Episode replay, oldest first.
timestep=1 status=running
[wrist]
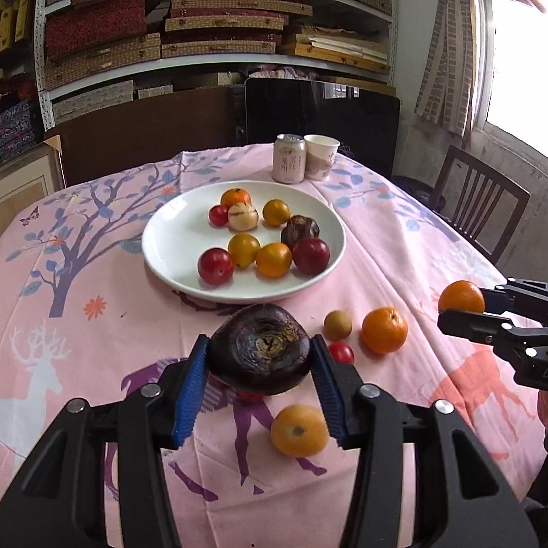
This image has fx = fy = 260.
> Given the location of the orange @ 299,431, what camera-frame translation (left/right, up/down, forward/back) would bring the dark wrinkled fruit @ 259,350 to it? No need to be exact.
right: 28 mm / down: 76 mm / forward: 51 mm
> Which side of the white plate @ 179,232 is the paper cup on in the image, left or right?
right
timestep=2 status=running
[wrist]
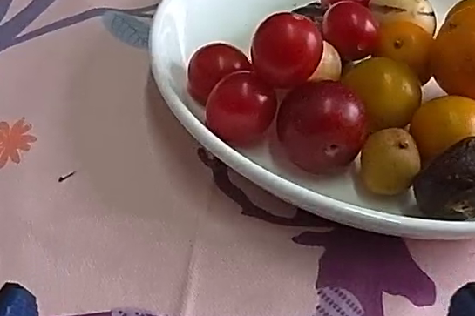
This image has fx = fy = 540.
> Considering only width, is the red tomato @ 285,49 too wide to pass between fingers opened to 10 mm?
yep
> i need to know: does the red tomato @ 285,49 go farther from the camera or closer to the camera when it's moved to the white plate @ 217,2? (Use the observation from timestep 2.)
farther
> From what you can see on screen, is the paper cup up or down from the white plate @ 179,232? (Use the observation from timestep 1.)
up
